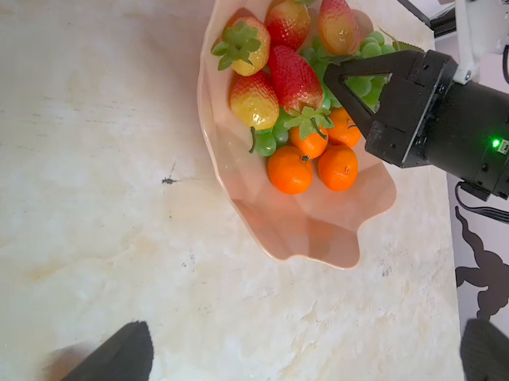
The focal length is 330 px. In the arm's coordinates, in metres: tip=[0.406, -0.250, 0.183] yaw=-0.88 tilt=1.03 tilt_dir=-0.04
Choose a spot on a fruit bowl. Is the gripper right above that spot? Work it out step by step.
Fruit bowl: at (310, 223)
Spot straight below the gripper: (102, 286)
Error right in the picture ~ 0.158 m
Error up in the picture ~ 0.038 m
Picture right, in the arm's axes = (cos(yaw), sin(yaw)) = (cos(-0.88), sin(-0.88)) = (0.637, -0.771)
Picture up, in the arm's axes = (-sin(yaw), cos(yaw)) = (0.771, 0.637)
Move = error right * picture right + error up * picture up = 0.158 * (0.637, -0.771) + 0.038 * (0.771, 0.637) = (0.130, -0.098) m
Target = tip + move = (0.406, -0.250) + (0.130, -0.098) = (0.536, -0.348) m
Distance to move = sqrt(0.130**2 + (-0.098)**2) = 0.163 m
Lined up (within 0.02 m)? 0.163 >= 0.02, so no
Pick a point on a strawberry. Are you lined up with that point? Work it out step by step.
Strawberry: at (287, 14)
Spot straight below the gripper: (102, 286)
Error right in the picture ~ 0.097 m
Error up in the picture ~ 0.196 m
Picture right, in the arm's axes = (cos(yaw), sin(yaw)) = (cos(-0.88), sin(-0.88)) = (0.637, -0.771)
Picture up, in the arm's axes = (-sin(yaw), cos(yaw)) = (0.771, 0.637)
Move = error right * picture right + error up * picture up = 0.097 * (0.637, -0.771) + 0.196 * (0.771, 0.637) = (0.213, 0.050) m
Target = tip + move = (0.406, -0.250) + (0.213, 0.050) = (0.619, -0.200) m
Distance to move = sqrt(0.213**2 + 0.050**2) = 0.219 m
Lined up (within 0.02 m)? 0.219 >= 0.02, so no
